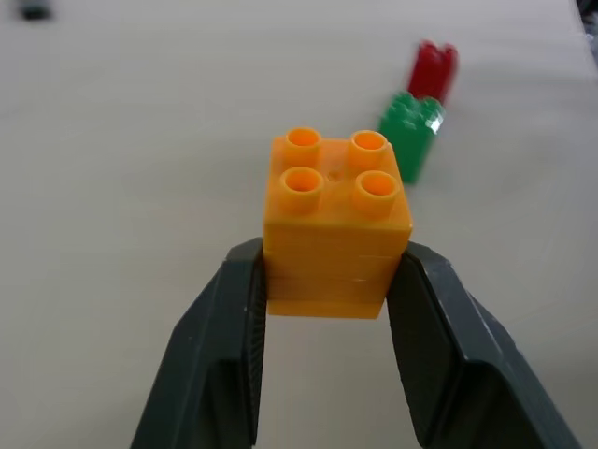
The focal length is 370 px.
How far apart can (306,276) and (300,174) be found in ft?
0.080

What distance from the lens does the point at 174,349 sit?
0.204ft

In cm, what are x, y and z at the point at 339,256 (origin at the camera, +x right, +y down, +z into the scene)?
(0.9, 0.7, 8.4)

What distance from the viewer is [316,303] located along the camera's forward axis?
0.095 metres

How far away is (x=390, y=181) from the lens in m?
0.082

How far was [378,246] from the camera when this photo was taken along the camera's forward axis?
0.267 feet

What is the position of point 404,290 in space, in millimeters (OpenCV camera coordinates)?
(24, 14, 83)

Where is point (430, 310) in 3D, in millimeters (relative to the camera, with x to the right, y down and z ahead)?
(24, 16, 68)

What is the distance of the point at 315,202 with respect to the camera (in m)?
0.079

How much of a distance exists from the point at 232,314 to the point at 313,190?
0.030m

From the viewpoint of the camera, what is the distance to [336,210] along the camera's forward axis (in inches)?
3.18

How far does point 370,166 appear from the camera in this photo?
9.0 centimetres

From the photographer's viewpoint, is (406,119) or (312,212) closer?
(312,212)

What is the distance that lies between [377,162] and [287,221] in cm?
2.8

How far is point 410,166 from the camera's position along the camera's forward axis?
0.716 ft

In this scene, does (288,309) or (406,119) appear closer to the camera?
(288,309)

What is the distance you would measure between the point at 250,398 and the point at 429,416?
0.107ft

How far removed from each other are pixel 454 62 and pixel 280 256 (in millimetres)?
241

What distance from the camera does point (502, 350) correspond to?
0.199ft

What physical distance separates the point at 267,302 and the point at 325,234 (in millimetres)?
28
